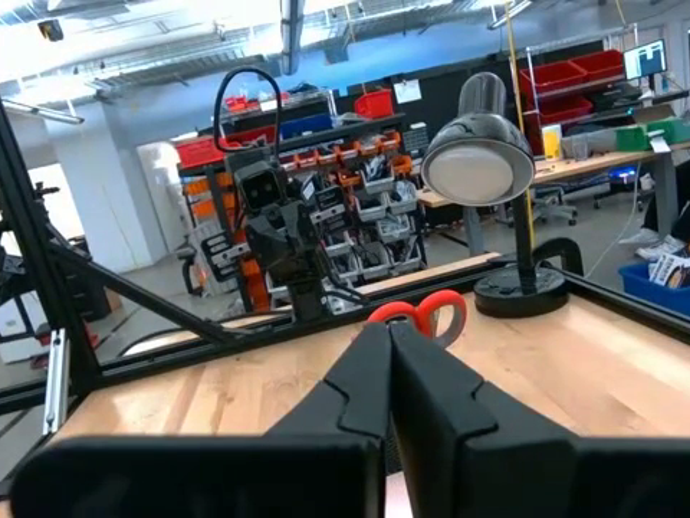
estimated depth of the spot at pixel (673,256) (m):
2.21
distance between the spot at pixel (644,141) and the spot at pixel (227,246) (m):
2.45
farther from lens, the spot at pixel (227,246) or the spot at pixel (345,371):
spot at pixel (227,246)
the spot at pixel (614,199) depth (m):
4.08
